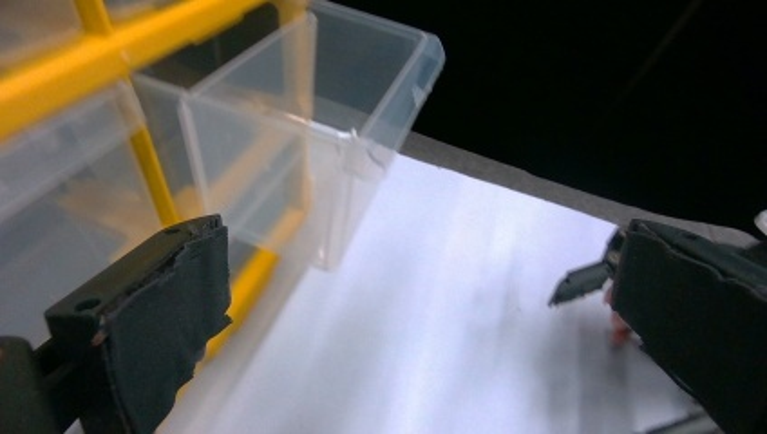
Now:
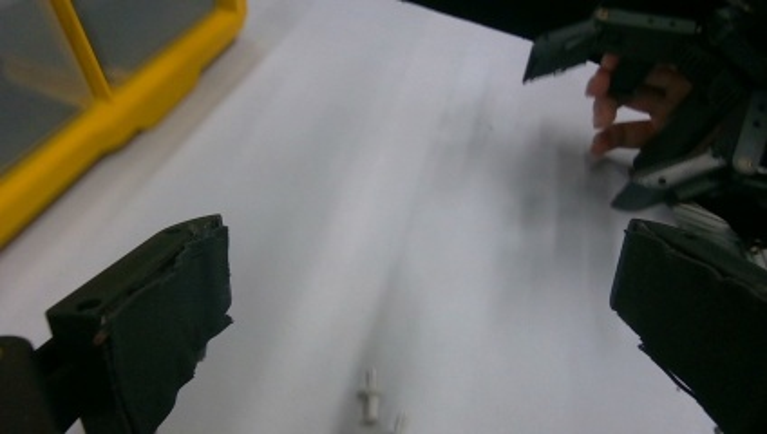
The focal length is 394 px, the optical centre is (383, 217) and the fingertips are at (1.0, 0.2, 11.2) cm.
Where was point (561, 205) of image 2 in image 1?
[584, 392]
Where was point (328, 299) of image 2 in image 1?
out of view
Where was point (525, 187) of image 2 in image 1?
[550, 370]
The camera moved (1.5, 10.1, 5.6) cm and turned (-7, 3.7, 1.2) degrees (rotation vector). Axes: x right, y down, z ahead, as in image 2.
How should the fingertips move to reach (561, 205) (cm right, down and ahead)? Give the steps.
Same point in image 1: (584, 392)
Lens distortion: small
Without the rotation = (584, 392) rotated by (7, -3.7, -1.2) degrees = (548, 329)
Shift in y = 329 - 205 = 124 px
Pixels from centre = 329 - 217 = 112 px
Depth = (focal length · move down - pixels from centre · move ahead) / shift = (394 · 10.1 - 112 · 5.6) / 124 = (3979.4 - 627.2) / 124 = 3352.2 / 124 = 27.0 cm
Right of the camera = (x - centre x) · depth / focal length = (561 - 383) · 27.0 / 394 = 12.2 cm
Down from the camera = (y - centre y) · depth / focal length = (205 - 217) · 27.0 / 394 = -0.8 cm
From the fingertips = (right, down, depth) - fingertips = (12.2, -0.8, 27.0) - (1.0, 0.2, 11.2) = (11.2, -1.0, 15.8) cm
Between the fingers? no
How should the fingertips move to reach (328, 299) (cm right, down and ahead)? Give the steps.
Same point in image 1: out of view, so can't triangulate
Depth by eye ≈ 19.5 cm
Right of the camera = (x - centre x) · depth / focal length = (328 - 383) · 19.5 / 394 = -2.7 cm
Down from the camera = (y - centre y) · depth / focal length = (299 - 217) · 19.5 / 394 = 4.1 cm
From the fingertips = (right, down, depth) - fingertips = (-2.7, 4.1, 19.5) - (1.0, 0.2, 11.2) = (-3.7, 3.9, 8.3) cm
Between the fingers? no
